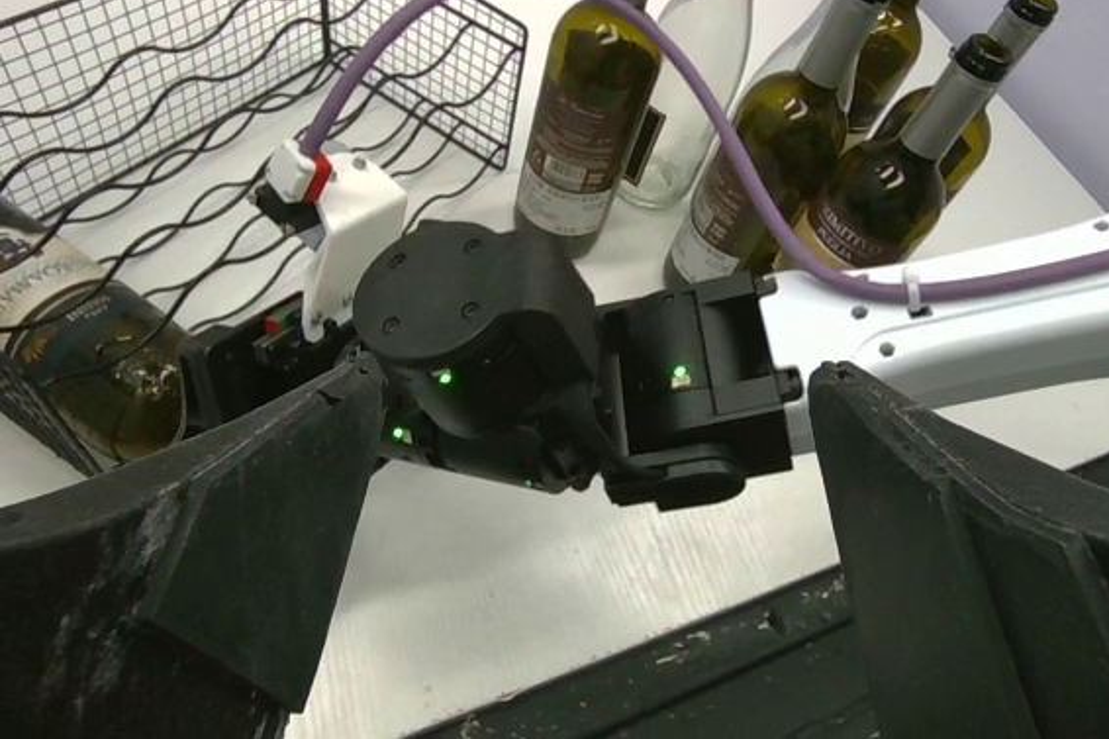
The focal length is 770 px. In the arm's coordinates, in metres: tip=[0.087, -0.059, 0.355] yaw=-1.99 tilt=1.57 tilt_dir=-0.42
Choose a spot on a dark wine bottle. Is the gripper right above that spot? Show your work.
Dark wine bottle: pixel (114, 394)
Where the gripper would land: (447, 712)
Offset right in the picture ≈ -0.194 m
Offset up in the picture ≈ 0.121 m
Picture right, in the arm's axes = (cos(yaw), sin(yaw)) = (cos(-1.99), sin(-1.99)) = (-0.407, -0.913)
Picture up, in the arm's axes = (-sin(yaw), cos(yaw)) = (0.913, -0.407)
Move = offset right × picture right + offset up × picture up = -0.194 × (-0.407, -0.913) + 0.121 × (0.913, -0.407) = (0.189, 0.128) m
Goal = tip + move = (0.087, -0.059) + (0.189, 0.128) = (0.276, 0.069) m
Length of the move = √(0.189² + 0.128²) = 0.228 m
Lined up (within 0.02 m)? 0.228 ≥ 0.02, so no
